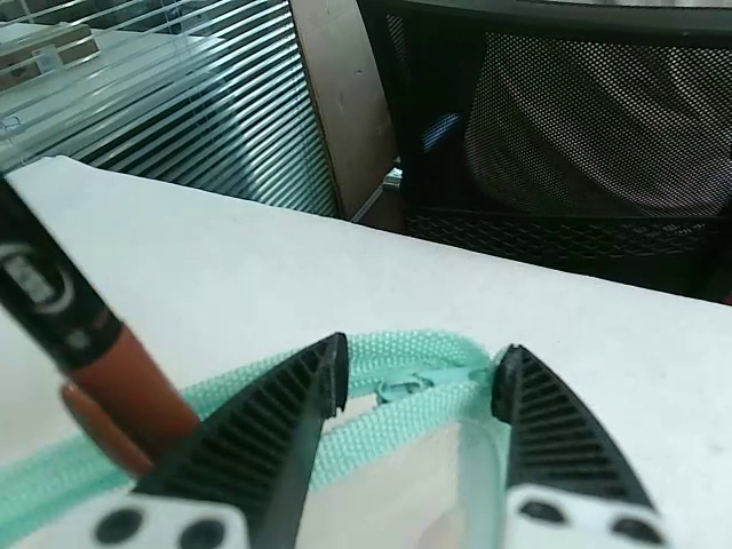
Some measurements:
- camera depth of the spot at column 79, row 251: 14.7in
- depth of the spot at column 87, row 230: 15.2in
